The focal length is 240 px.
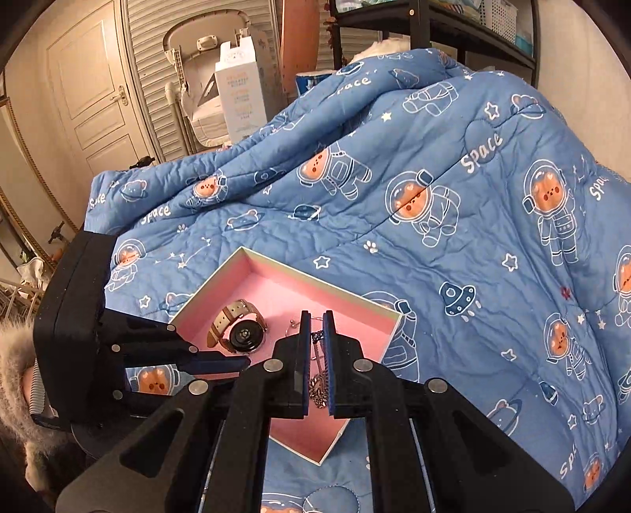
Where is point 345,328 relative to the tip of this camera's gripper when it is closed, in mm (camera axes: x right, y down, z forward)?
(32, 43, 121)

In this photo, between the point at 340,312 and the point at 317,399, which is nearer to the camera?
the point at 317,399

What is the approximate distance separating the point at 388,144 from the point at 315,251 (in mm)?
174

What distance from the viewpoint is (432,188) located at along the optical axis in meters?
0.27

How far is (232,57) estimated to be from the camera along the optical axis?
0.43m

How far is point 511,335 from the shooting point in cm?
20.7

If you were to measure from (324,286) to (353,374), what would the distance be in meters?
0.17

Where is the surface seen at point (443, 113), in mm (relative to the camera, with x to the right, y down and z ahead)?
(156, -172, 228)

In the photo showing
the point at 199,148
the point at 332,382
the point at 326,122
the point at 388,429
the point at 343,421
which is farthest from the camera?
the point at 199,148

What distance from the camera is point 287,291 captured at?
0.29 meters

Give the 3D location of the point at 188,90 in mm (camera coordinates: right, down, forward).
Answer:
(-671, -868, 940)

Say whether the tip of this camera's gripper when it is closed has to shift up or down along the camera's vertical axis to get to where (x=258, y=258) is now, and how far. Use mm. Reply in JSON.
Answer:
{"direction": "up", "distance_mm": 32}

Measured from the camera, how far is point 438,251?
0.28 meters

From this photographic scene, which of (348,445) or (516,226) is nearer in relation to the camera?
(348,445)

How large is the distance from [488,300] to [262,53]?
74.1 cm

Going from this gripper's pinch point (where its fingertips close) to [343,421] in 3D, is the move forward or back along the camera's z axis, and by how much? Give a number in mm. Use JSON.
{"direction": "forward", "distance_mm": 55}

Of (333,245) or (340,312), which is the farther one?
(333,245)

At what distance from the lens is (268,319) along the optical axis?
10.45 inches

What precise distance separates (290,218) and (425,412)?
34.5 cm

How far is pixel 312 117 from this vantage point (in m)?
0.33

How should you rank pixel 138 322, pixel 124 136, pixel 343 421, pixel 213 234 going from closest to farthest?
pixel 138 322 < pixel 343 421 < pixel 213 234 < pixel 124 136

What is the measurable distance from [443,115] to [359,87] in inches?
6.11

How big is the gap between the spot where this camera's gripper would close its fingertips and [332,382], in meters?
0.06

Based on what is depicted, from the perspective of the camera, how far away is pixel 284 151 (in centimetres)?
35.6

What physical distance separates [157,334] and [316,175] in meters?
0.28

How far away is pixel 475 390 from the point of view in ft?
0.58

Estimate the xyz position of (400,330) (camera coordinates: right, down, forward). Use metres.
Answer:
(0.092, 0.082, 0.241)
